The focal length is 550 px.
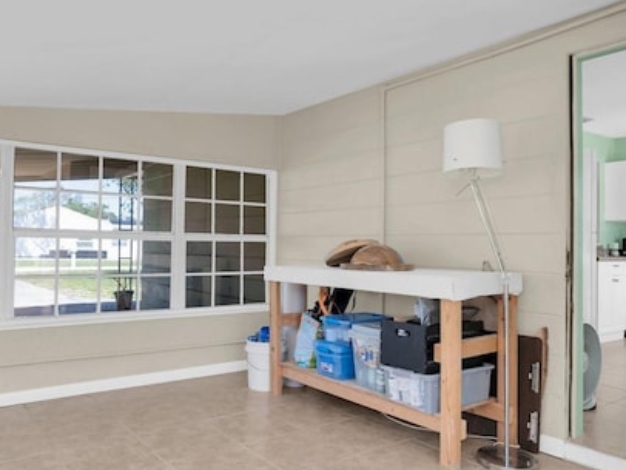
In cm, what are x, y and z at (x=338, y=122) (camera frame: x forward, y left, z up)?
(476, -20, 96)

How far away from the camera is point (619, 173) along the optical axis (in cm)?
729

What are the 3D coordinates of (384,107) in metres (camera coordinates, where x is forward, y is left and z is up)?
(4.34, -0.54, 0.99)

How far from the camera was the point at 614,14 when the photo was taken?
314 cm

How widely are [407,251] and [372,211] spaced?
476mm

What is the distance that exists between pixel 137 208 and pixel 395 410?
2685 millimetres

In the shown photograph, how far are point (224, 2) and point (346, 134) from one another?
226cm

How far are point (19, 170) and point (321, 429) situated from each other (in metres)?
2.89

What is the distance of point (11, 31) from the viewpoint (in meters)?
2.52

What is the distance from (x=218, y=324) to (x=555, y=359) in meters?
2.76

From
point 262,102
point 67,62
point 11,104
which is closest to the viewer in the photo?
point 67,62

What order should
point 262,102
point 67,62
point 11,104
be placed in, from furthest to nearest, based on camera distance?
point 262,102 > point 11,104 > point 67,62

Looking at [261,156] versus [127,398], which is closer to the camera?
[127,398]

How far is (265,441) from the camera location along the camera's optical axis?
3277 millimetres

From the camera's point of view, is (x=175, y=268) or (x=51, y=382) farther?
(x=175, y=268)

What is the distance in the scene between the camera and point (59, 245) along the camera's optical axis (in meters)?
4.13

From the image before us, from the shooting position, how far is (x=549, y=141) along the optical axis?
11.1 ft

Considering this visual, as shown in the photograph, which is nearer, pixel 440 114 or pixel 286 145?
pixel 440 114

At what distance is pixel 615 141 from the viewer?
7633mm

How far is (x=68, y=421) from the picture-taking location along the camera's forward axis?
348cm

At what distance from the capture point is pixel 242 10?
2.67m

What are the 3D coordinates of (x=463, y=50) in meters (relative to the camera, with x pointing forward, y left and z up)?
(3.66, -0.94, 1.18)

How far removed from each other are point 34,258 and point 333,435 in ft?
8.42
